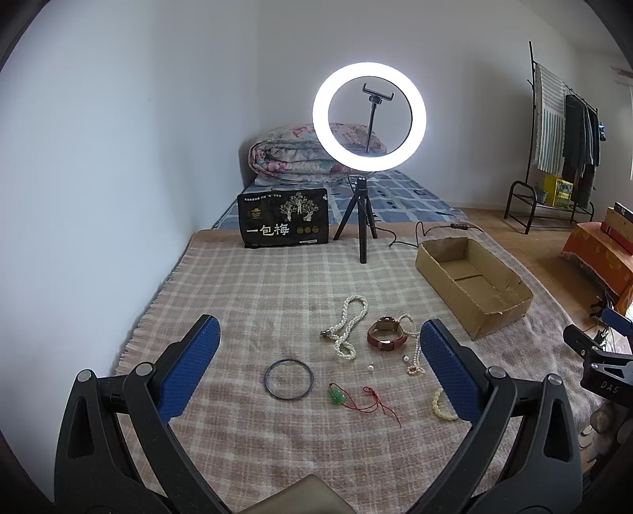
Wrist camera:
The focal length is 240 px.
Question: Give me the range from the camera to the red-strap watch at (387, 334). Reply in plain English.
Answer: In this image, the depth of the red-strap watch at (387, 334) is roughly 14.9 inches.

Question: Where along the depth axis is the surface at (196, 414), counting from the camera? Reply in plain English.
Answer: The camera is separated from the surface at (196, 414) by 9.7 inches.

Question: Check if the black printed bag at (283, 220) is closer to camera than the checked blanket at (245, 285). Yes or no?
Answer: no

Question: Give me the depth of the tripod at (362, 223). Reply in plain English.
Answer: The tripod at (362, 223) lies at roughly 23.0 inches from the camera.

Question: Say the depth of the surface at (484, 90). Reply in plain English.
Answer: From the viewpoint of this photo, the surface at (484, 90) is 53.2 inches away.

